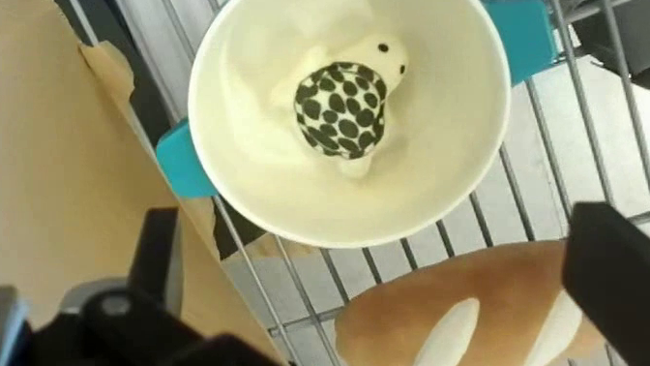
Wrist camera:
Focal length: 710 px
The camera's distance to the white toy at 333,90 comes out to 323 mm.
The real width of the white toy at 333,90 is roughly 53 mm.
